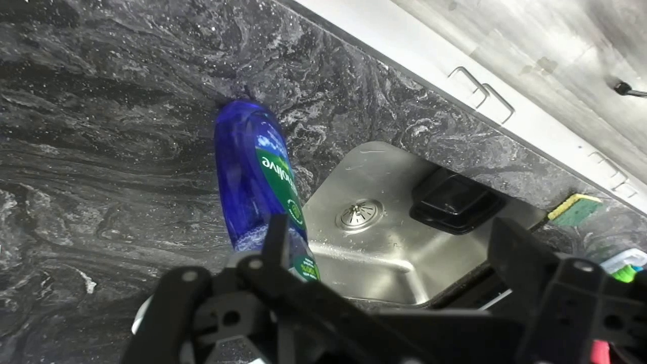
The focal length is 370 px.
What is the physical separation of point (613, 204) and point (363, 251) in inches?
21.58

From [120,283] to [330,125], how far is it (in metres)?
0.429

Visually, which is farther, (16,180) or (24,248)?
(24,248)

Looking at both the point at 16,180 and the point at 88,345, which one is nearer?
the point at 16,180

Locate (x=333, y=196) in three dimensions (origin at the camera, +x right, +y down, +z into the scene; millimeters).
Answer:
(21, 26, 778)

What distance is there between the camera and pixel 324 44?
0.379 m

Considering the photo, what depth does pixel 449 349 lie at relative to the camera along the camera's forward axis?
0.276 feet

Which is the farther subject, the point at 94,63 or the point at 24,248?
the point at 24,248

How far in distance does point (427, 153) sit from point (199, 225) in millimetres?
346

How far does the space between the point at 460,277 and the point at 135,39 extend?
0.855 m

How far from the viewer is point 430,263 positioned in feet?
3.263

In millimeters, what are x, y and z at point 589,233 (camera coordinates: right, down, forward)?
(609, 113, 850)

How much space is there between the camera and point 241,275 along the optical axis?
0.363 ft

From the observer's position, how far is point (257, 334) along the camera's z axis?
11.5 centimetres

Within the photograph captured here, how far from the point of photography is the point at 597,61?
57.26 inches

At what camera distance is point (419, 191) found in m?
0.812

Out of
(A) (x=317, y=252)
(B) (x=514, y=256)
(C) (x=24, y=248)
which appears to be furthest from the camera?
(A) (x=317, y=252)

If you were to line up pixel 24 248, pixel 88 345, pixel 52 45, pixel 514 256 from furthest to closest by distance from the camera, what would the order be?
pixel 88 345
pixel 24 248
pixel 52 45
pixel 514 256

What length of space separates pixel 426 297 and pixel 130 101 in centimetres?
84.6

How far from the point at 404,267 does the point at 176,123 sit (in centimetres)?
78.4

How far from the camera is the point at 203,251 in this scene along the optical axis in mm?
582

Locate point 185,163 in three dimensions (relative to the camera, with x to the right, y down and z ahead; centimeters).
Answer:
(-16.7, -2.5, 45.1)

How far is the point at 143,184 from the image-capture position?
460mm
